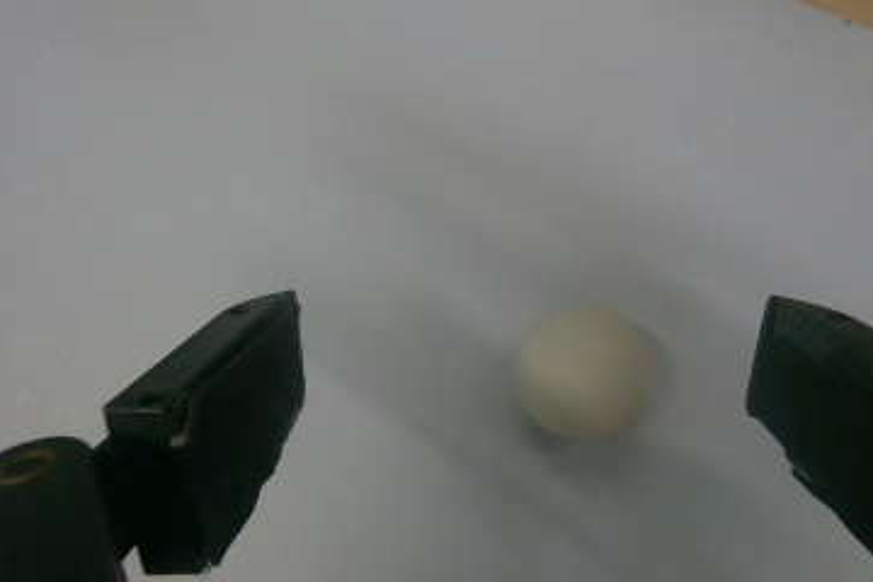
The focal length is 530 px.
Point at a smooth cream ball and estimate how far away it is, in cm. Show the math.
Location: (580, 362)
Endpoints: (517, 372), (648, 372)
Size in the image = 648 - 517 = 131 px
True size ~ 3.6 cm
Depth = focal length * true size / size in the image = 530 * 3.6 / 131 = 14.6 cm
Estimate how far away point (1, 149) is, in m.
0.219
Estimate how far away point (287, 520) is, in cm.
16.6
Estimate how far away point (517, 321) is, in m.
0.184
